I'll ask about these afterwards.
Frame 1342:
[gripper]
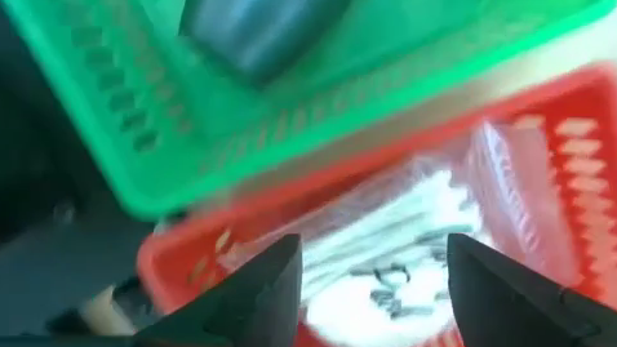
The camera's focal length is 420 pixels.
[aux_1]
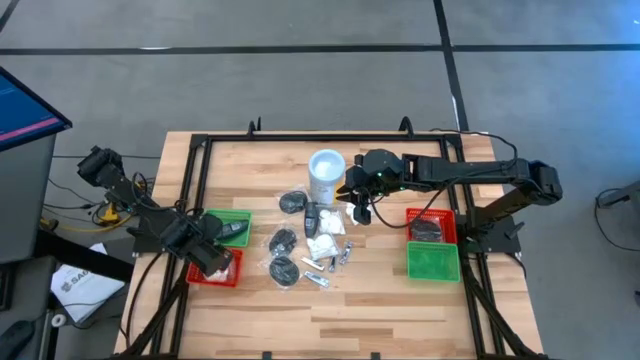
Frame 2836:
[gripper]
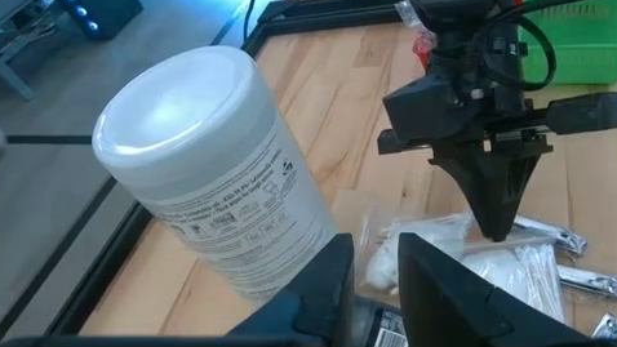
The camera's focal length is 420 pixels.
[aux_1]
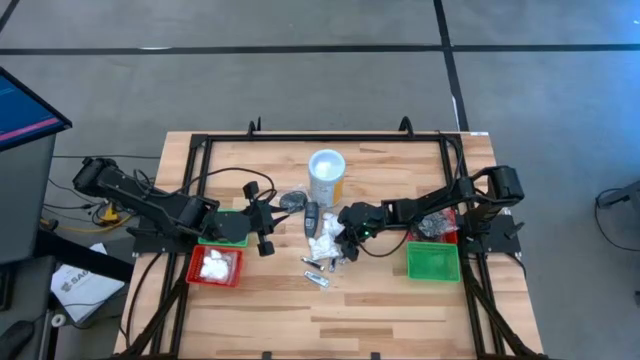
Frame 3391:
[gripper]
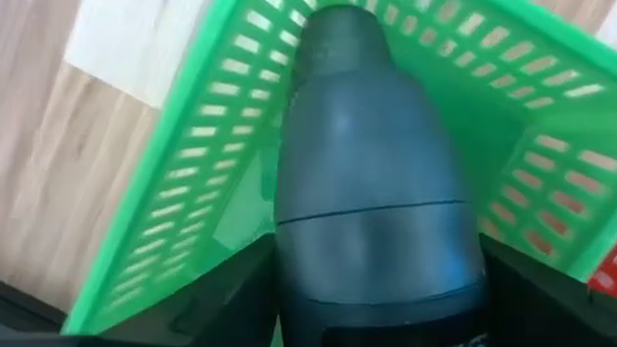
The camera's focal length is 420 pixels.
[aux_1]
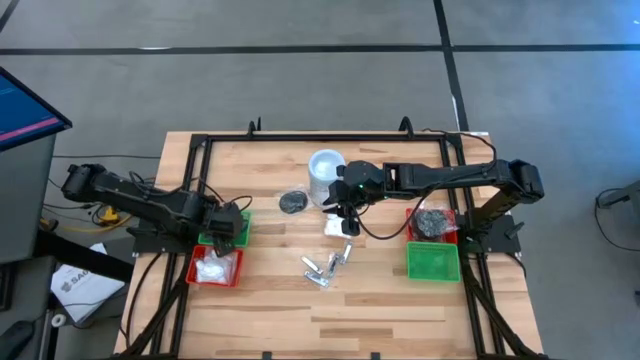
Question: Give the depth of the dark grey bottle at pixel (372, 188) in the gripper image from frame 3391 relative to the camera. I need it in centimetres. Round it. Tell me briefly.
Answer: Estimated at 8 cm.

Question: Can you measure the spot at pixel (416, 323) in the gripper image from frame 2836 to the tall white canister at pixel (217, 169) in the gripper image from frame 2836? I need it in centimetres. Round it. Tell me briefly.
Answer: Just about 17 cm.

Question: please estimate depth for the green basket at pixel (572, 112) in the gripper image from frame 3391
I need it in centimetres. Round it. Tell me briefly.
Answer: Depth: 12 cm.

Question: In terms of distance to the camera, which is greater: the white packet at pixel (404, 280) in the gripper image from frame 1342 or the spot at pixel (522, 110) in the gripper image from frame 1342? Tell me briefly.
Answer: the white packet at pixel (404, 280) in the gripper image from frame 1342

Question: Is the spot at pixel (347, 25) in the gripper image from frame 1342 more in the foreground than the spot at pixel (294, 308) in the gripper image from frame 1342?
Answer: No

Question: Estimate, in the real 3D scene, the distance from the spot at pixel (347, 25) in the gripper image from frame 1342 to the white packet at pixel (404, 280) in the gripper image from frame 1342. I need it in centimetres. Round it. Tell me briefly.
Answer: Somewhere around 10 cm.

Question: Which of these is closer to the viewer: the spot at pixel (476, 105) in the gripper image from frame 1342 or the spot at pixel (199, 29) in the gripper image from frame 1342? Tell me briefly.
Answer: The spot at pixel (199, 29) in the gripper image from frame 1342.

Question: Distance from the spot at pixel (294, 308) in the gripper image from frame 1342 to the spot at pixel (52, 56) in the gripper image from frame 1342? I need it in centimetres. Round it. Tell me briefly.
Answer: Around 9 cm, point to point.

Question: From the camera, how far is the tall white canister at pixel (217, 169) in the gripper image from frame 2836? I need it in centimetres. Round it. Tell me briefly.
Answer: About 23 cm.

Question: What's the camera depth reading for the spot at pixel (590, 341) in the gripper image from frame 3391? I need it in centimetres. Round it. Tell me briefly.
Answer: It's about 6 cm away.

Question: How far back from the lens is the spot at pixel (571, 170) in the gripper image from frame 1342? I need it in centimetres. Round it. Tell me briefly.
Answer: About 13 cm from the camera.

